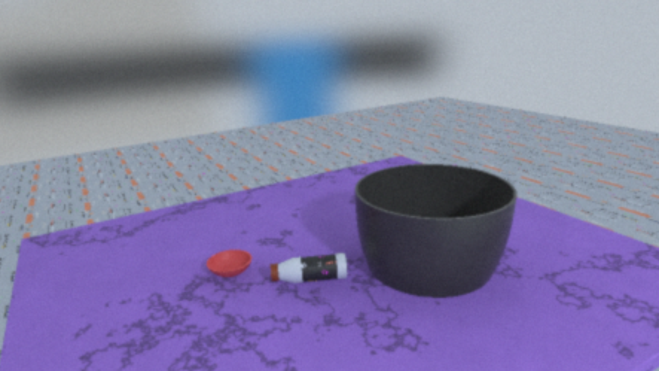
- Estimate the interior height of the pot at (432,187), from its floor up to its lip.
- 13.8 centimetres
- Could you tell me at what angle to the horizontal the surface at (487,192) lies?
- 88°
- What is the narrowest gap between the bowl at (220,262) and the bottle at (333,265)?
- 4.3 centimetres
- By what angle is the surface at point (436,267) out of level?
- 81°
